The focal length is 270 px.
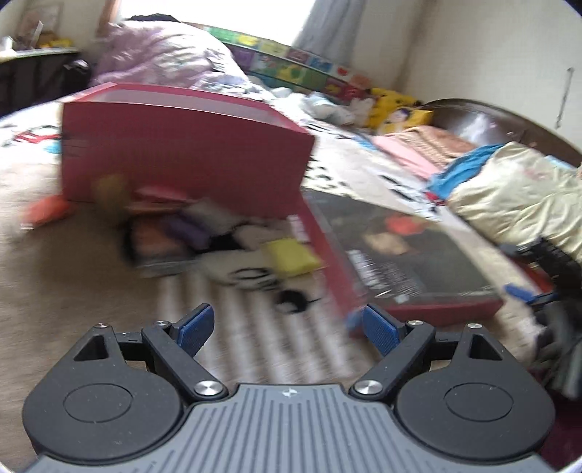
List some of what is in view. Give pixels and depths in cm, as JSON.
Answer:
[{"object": "box", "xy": [181, 145], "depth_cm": 23.0}]

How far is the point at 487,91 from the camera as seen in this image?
1.106 meters

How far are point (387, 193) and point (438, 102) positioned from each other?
139.3cm

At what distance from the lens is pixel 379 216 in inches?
13.97

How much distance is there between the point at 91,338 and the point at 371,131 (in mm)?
1888

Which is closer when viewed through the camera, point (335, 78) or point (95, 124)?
point (95, 124)

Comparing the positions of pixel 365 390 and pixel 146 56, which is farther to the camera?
pixel 146 56

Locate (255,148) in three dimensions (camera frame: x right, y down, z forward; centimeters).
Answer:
(-3.3, -9.3, 25.8)

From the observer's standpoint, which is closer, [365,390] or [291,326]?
[365,390]

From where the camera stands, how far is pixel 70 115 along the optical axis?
171 millimetres

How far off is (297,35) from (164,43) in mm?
902

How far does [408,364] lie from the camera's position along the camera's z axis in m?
0.069

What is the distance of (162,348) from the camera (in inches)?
3.01

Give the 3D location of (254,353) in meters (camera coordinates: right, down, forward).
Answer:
(-0.022, 0.074, 0.169)

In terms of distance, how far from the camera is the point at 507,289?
0.393m

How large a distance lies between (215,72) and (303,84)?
0.820 meters

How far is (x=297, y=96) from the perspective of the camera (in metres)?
1.373

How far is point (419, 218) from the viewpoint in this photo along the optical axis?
1.356ft
